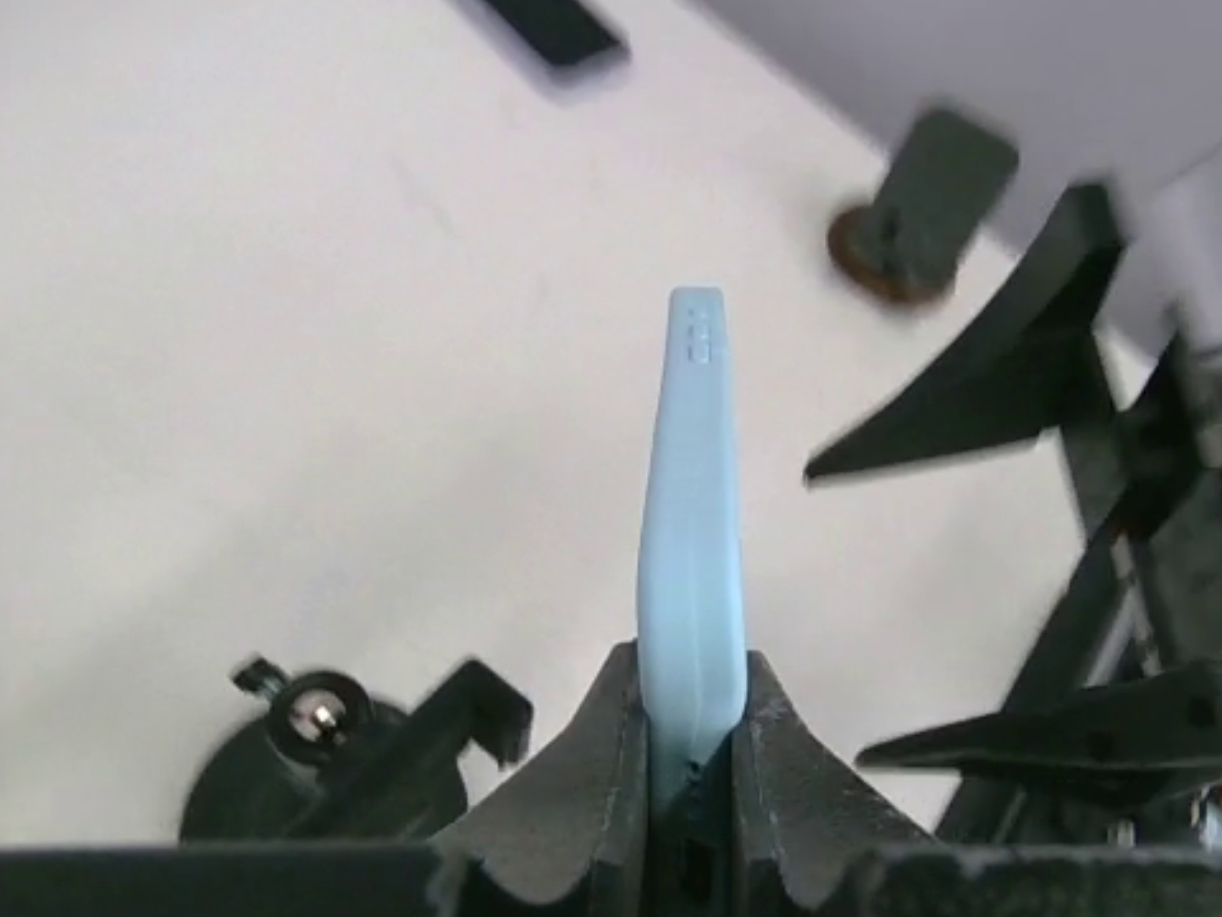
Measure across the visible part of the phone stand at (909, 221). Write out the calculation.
Real size ~ 11.6 cm
Edges: (869, 294), (966, 121)
Size in the image = sqrt((966 - 869)**2 + (294 - 121)**2) = 198 px
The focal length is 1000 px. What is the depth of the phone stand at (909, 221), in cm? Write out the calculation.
Distance from the camera = focal length * real size / size in the image = 1000 * 11.6 / 198 = 58.6 cm
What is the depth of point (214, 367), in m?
0.48
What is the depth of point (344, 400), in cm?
49.2
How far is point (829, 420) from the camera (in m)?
0.58
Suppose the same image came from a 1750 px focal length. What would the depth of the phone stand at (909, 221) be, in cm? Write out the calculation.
Distance from the camera = focal length * real size / size in the image = 1750 * 11.6 / 198 = 102.5 cm
